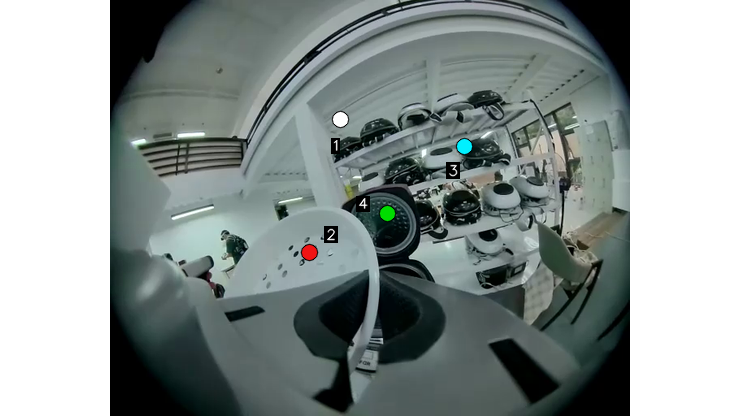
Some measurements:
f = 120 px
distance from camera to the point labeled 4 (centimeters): 41.5
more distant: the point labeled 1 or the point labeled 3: point labeled 1
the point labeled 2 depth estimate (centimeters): 16.1
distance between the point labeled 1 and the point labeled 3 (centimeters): 192.5
